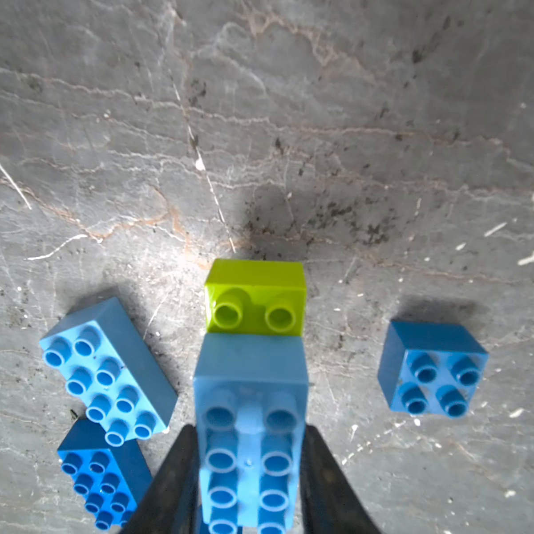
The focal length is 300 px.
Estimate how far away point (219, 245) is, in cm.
12.7
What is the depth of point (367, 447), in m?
0.169
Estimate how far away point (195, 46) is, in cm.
10.0
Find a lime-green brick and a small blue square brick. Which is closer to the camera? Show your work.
Lime-green brick: at (253, 292), depth ≈ 9.2 cm
Small blue square brick: at (434, 358), depth ≈ 12.0 cm
Depths: 9.2 < 12.0
Closer to the camera: lime-green brick
